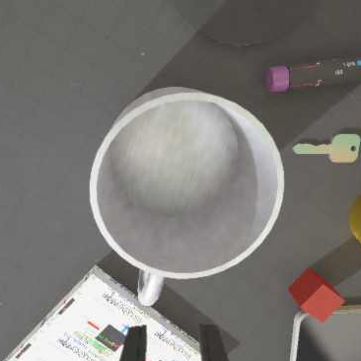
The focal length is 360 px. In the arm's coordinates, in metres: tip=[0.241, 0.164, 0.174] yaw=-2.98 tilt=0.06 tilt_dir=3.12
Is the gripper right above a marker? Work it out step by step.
Marker: at (336, 71)
Where the gripper would land: (157, 186)
Gap right in the picture ≈ 0.111 m
Gap up in the picture ≈ 0.073 m
Picture right, in the arm's axes = (cos(yaw), sin(yaw)) = (cos(-2.98), sin(-2.98)) = (-0.987, -0.161)
Picture up, in the arm's axes = (-sin(yaw), cos(yaw)) = (0.161, -0.987)
Move = gap right × picture right + gap up × picture up = 0.111 × (-0.987, -0.161) + 0.073 × (0.161, -0.987) = (-0.098, -0.090) m
New position = tip + move = (0.241, 0.164) + (-0.098, -0.090) = (0.143, 0.074) m
Length of the move = √((-0.098)² + (-0.090)²) = 0.133 m
Lined up (within 0.02 m)? 0.133 ≥ 0.02, so no
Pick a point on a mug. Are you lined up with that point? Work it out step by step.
Mug: at (185, 185)
Where the gripper would land: (157, 186)
Gap right in the picture ≈ 0.019 m
Gap up in the picture ≈ 0.000 m
Picture right, in the arm's axes = (cos(yaw), sin(yaw)) = (cos(-2.98), sin(-2.98)) = (-0.987, -0.161)
Picture up, in the arm's axes = (-sin(yaw), cos(yaw)) = (0.161, -0.987)
Move = gap right × picture right + gap up × picture up = 0.019 × (-0.987, -0.161) + 0.000 × (0.161, -0.987) = (-0.019, -0.003) m
New position = tip + move = (0.241, 0.164) + (-0.019, -0.003) = (0.222, 0.161) m
Length of the move = √((-0.019)² + (-0.003)²) = 0.019 m
Lined up (within 0.02 m)? 0.019 < 0.02, so yes
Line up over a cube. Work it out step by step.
Cube: at (316, 295)
Where the gripper would land: (157, 186)
Gap right in the picture ≈ 0.112 m
Gap up in the picture ≈ -0.079 m
Picture right, in the arm's axes = (cos(yaw), sin(yaw)) = (cos(-2.98), sin(-2.98)) = (-0.987, -0.161)
Picture up, in the arm's axes = (-sin(yaw), cos(yaw)) = (0.161, -0.987)
Move = gap right × picture right + gap up × picture up = 0.112 × (-0.987, -0.161) + (-0.079) × (0.161, -0.987) = (-0.123, 0.060) m
New position = tip + move = (0.241, 0.164) + (-0.123, 0.060) = (0.118, 0.224) m
Length of the move = √((-0.123)² + 0.060²) = 0.137 m
Lined up before moving (within 0.02 m)? 0.137 ≥ 0.02, so no
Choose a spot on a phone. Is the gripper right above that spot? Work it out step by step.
Phone: at (357, 343)
Where the gripper would land: (157, 186)
Gap right in the picture ≈ 0.160 m
Gap up in the picture ≈ -0.139 m
Picture right, in the arm's axes = (cos(yaw), sin(yaw)) = (cos(-2.98), sin(-2.98)) = (-0.987, -0.161)
Picture up, in the arm's axes = (-sin(yaw), cos(yaw)) = (0.161, -0.987)
Move = gap right × picture right + gap up × picture up = 0.160 × (-0.987, -0.161) + (-0.139) × (0.161, -0.987) = (-0.180, 0.111) m
New position = tip + move = (0.241, 0.164) + (-0.180, 0.111) = (0.061, 0.275) m
Length of the move = √((-0.180)² + 0.111²) = 0.211 m
Lined up (within 0.02 m)? 0.211 ≥ 0.02, so no
